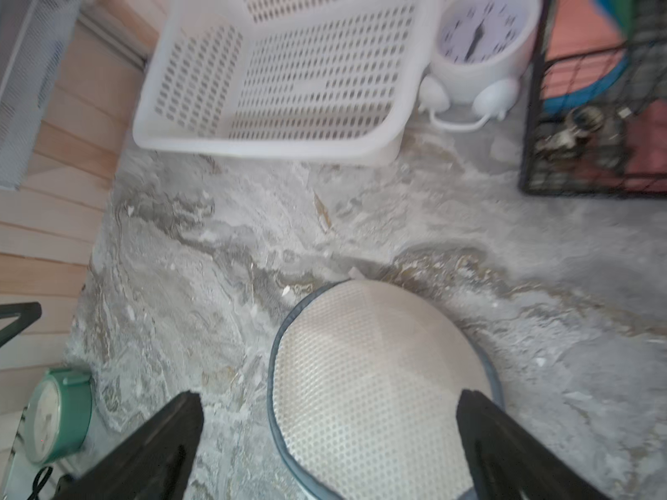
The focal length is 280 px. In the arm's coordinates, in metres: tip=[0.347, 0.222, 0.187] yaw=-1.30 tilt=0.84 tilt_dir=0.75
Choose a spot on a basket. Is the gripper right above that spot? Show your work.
Basket: pixel (274, 78)
Going straight down, the gripper lands at: (408, 366)
Gap right in the picture ≈ -0.176 m
Gap up in the picture ≈ 0.339 m
Picture right, in the arm's axes = (cos(yaw), sin(yaw)) = (cos(-1.30), sin(-1.30)) = (0.267, -0.964)
Picture up, in the arm's axes = (-sin(yaw), cos(yaw)) = (0.964, 0.267)
Move = gap right * picture right + gap up * picture up = -0.176 * (0.267, -0.964) + 0.339 * (0.964, 0.267) = (0.280, 0.260) m
New position = tip + move = (0.347, 0.222) + (0.280, 0.260) = (0.627, 0.482) m
Distance to move = sqrt(0.280^2 + 0.260^2) = 0.382 m
Lined up (within 0.02 m)? 0.382 >= 0.02, so no
